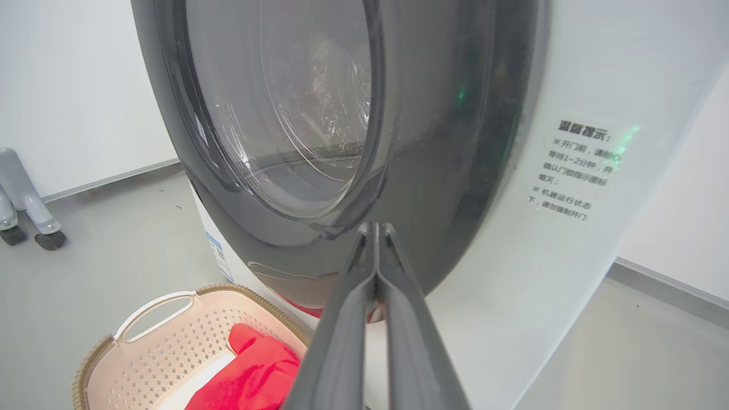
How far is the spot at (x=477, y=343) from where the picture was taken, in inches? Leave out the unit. 8.6
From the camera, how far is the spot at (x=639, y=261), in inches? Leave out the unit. 23.8
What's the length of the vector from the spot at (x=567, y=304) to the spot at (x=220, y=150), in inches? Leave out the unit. 14.9
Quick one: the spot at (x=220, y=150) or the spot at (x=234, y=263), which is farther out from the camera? spot at (x=234, y=263)
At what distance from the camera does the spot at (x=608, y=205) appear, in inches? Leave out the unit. 5.1
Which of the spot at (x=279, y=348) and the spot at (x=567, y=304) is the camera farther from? spot at (x=279, y=348)
